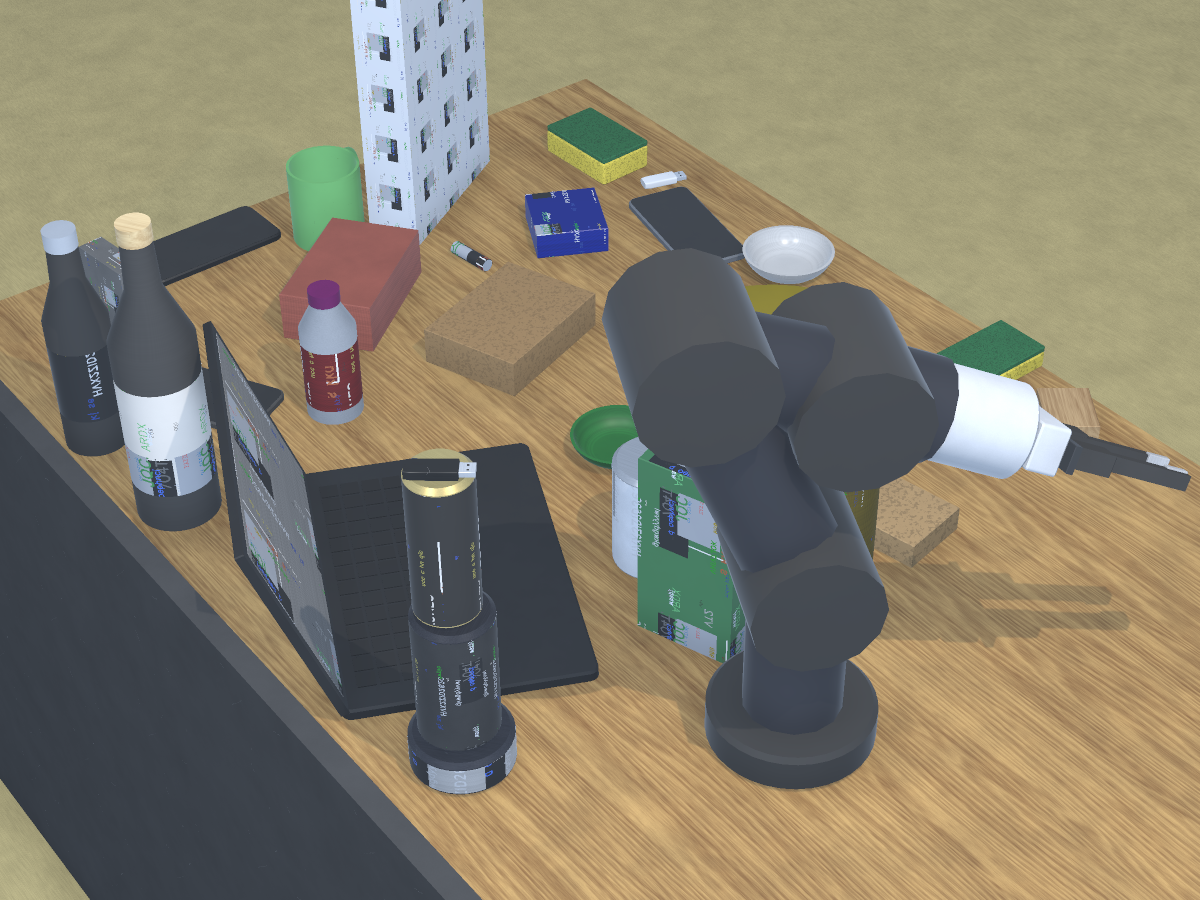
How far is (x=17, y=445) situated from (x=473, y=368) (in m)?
0.445

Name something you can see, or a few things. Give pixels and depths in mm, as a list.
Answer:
- box [566,223]: 2259 mm
- sponge [597,145]: 2376 mm

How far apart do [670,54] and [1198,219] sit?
1.004 metres

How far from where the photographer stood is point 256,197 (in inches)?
138.24

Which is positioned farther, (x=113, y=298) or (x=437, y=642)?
(x=113, y=298)

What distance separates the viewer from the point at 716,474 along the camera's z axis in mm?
1497

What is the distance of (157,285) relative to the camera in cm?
179.1

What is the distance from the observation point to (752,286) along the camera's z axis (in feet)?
7.159

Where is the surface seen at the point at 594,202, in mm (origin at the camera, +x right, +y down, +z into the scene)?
(-6, -264, 2291)

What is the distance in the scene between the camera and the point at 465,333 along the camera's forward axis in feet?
6.843

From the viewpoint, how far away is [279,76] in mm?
3830

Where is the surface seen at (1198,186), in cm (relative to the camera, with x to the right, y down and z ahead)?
(98.0, -43.1, 351.7)

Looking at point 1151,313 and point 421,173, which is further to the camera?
point 1151,313

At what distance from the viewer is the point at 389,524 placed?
75.01 inches

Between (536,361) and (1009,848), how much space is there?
0.707 m

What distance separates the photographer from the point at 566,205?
2.287 meters

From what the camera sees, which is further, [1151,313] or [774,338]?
[1151,313]

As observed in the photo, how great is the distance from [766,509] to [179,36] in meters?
2.713
